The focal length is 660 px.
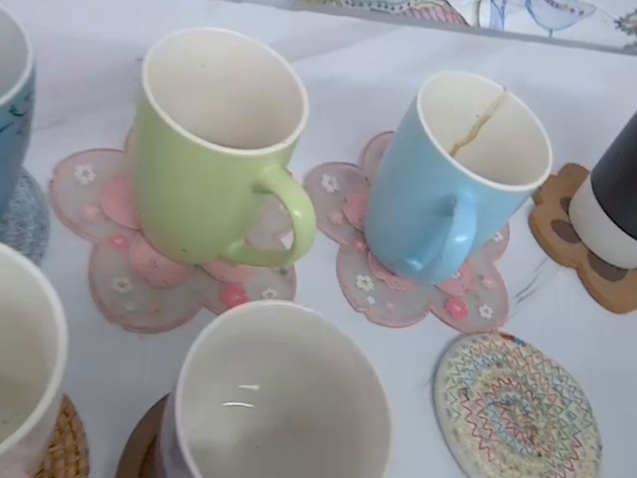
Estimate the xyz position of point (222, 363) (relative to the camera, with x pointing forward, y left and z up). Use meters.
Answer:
(0.267, 0.040, -0.047)

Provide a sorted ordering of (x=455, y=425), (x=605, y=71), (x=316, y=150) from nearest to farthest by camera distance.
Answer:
(x=455, y=425), (x=316, y=150), (x=605, y=71)

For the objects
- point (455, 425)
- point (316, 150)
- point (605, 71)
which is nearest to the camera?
point (455, 425)

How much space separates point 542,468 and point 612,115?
36.4 cm

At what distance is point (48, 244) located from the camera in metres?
0.355

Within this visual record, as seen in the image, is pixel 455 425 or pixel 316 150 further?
pixel 316 150

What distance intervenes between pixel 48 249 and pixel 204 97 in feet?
0.381

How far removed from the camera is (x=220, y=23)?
1.665ft

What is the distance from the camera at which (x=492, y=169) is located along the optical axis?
1.342 ft

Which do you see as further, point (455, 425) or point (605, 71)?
point (605, 71)

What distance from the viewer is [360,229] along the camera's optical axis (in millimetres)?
440

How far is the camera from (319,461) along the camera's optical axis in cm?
27.5

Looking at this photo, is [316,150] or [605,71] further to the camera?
[605,71]

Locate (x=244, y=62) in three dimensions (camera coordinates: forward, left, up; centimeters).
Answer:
(34.7, 4.0, 8.8)

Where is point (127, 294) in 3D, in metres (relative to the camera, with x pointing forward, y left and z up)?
(0.356, 0.105, -0.028)

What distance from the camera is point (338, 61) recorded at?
534 millimetres

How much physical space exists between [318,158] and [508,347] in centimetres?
17.2

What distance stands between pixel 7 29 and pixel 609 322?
414 millimetres

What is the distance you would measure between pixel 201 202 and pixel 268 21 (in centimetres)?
25.6

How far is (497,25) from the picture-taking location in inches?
26.81

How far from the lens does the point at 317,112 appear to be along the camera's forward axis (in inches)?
19.31

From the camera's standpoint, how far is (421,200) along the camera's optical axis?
366 mm

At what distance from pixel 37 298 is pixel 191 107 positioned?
0.154 meters
